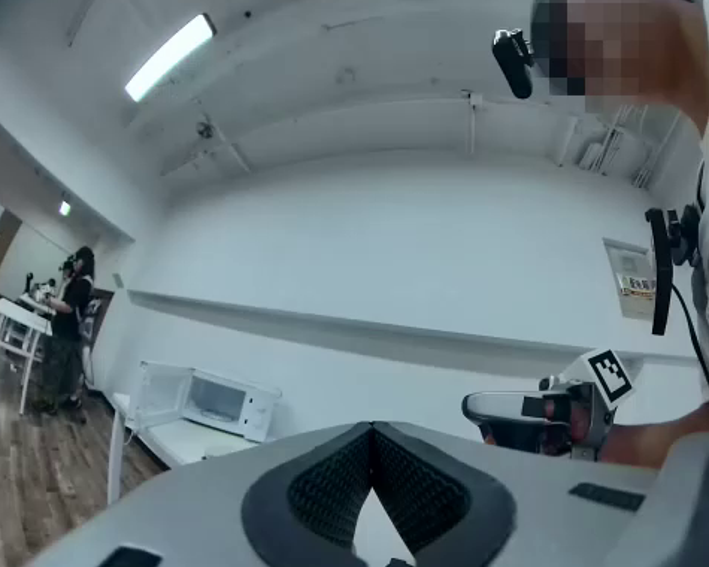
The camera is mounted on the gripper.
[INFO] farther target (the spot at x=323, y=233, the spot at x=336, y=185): The spot at x=336, y=185
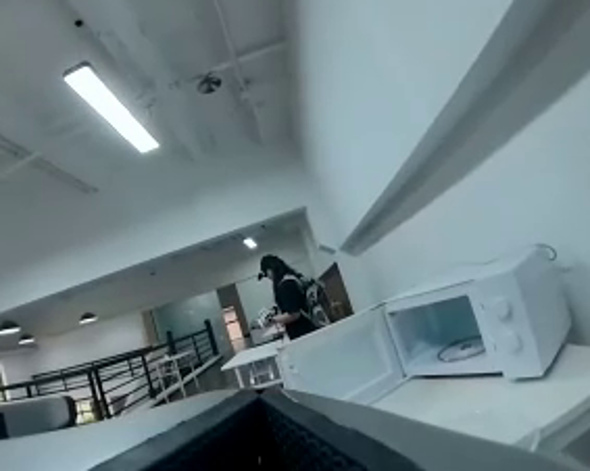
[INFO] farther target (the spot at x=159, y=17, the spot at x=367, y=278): The spot at x=367, y=278
